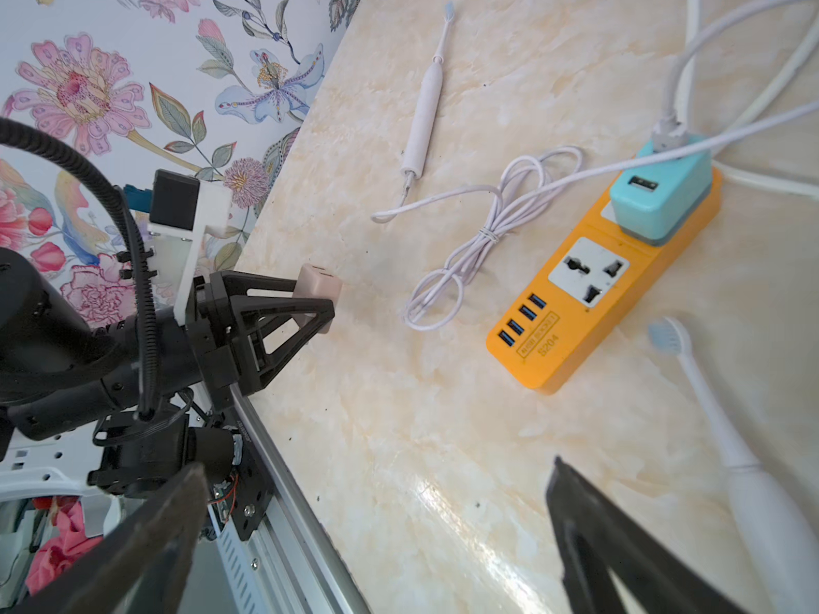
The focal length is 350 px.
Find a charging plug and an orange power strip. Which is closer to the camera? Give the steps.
Charging plug: at (658, 192), depth ≈ 16.9 cm
Orange power strip: at (603, 267), depth ≈ 21.5 cm
Depths: 16.9 < 21.5
Closer: charging plug
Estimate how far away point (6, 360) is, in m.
0.16
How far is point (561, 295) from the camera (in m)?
0.23
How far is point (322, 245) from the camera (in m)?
0.48
